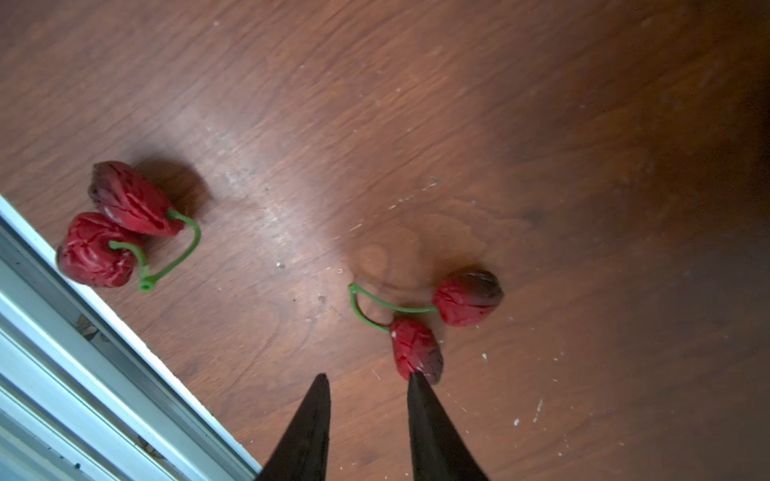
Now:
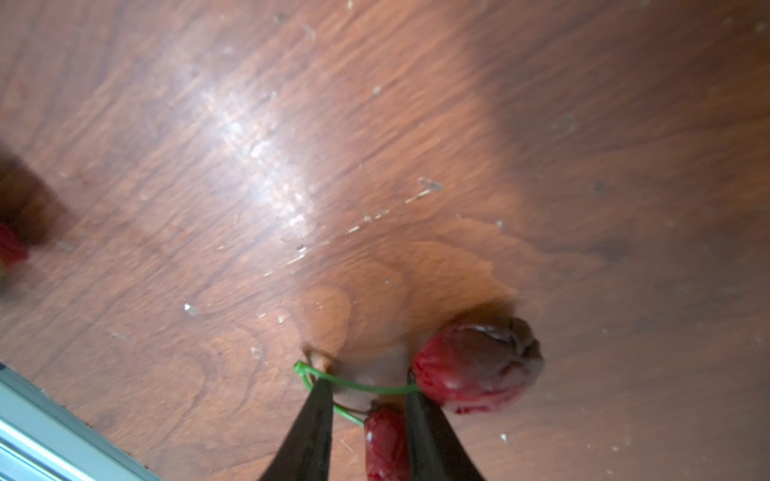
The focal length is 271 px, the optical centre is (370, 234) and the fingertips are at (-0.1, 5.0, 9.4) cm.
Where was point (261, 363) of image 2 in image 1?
[322, 306]
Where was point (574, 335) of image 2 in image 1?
[520, 272]
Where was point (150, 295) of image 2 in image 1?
[254, 256]
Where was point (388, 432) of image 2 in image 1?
[407, 329]
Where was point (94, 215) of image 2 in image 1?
[230, 201]
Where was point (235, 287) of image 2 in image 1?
[313, 248]
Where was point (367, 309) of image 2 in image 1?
[398, 259]
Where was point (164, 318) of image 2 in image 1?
[259, 273]
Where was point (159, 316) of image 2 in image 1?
[255, 273]
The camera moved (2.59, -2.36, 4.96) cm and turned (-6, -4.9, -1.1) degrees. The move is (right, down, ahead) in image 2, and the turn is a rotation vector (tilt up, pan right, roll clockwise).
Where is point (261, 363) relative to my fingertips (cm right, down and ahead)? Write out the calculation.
Match in image 1: (322, 306)
Lens distortion: small
With the camera's turn undone = (322, 306) rotated by (6, 4.9, 1.1) degrees = (345, 275)
Disparity in y = 275 - 363 = -88 px
Pixels from centre = 275 - 234 = 41 px
Depth = (focal length · move down - pixels from centre · move ahead) / disparity = (271 · (-2.36) - 41 · 4.96) / (-88) = (-639.56 - 203.36) / (-88) = -842.92 / (-88) = 9.6 cm
Right of the camera ≈ -3.9 cm
Down from the camera ≈ 4.3 cm
From the fingertips = (right, down, depth) - fingertips = (-3.9, 4.3, 9.6) - (-0.1, 5.0, 9.4) = (-3.8, -0.7, 0.2) cm
Would the fingertips close on that exact spot? maybe
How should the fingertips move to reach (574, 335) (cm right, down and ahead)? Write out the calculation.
Match in image 1: (520, 272)
Lens distortion: small
With the camera's turn undone = (520, 272) rotated by (6, 4.9, 1.1) degrees = (550, 248)
Disparity in y = 248 - 335 = -87 px
Pixels from centre = 248 - 234 = 14 px
Depth = (focal length · move down - pixels from centre · move ahead) / disparity = (271 · (-2.36) - 14 · 4.96) / (-87) = (-639.56 - 69.44) / (-87) = -709 / (-87) = 8.1 cm
Right of the camera ≈ 6.2 cm
Down from the camera ≈ 2.9 cm
From the fingertips = (right, down, depth) - fingertips = (6.2, 2.9, 8.1) - (-0.1, 5.0, 9.4) = (6.3, -2.1, -1.3) cm
Would the fingertips close on that exact spot? no
